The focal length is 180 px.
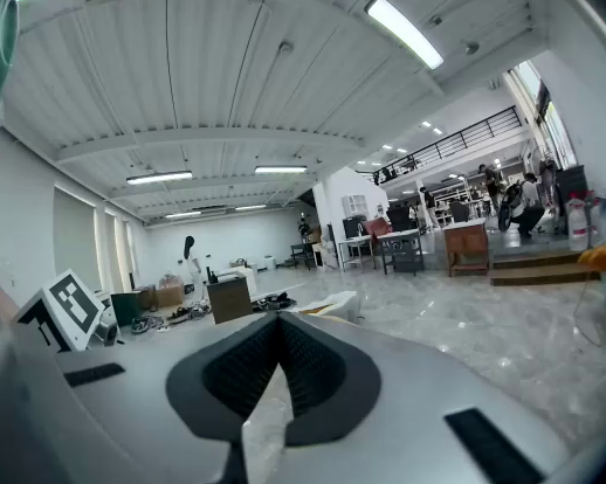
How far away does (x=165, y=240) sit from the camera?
15.396ft

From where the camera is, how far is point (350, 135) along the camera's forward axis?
11.000ft

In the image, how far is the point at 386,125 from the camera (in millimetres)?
3059

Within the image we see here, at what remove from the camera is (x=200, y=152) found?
8.719ft

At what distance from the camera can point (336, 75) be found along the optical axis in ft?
5.578

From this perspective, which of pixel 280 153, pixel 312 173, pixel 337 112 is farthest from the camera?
pixel 312 173

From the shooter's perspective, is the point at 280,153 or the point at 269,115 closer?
the point at 269,115

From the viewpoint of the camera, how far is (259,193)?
219.75 inches

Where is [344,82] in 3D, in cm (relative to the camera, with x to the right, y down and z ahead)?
(63.4, -212.5, 184.6)

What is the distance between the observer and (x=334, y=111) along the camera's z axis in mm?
2480

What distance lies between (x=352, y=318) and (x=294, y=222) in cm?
460.7

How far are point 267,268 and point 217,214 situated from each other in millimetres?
2470

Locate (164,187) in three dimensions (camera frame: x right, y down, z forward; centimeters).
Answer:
(-311.5, -120.5, 314.2)

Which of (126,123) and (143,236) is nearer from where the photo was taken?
(126,123)

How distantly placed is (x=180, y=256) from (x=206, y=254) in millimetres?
887

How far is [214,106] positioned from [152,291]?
4605mm

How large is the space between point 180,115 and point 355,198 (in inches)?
210.77

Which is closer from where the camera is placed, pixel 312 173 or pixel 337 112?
pixel 337 112

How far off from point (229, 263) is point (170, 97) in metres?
4.802

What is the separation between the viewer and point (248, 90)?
165.5 cm

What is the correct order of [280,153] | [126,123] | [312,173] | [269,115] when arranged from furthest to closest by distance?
[312,173], [280,153], [269,115], [126,123]

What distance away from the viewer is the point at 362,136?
3.487 m

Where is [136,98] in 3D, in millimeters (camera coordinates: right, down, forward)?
(-1848, -1622, 1080)
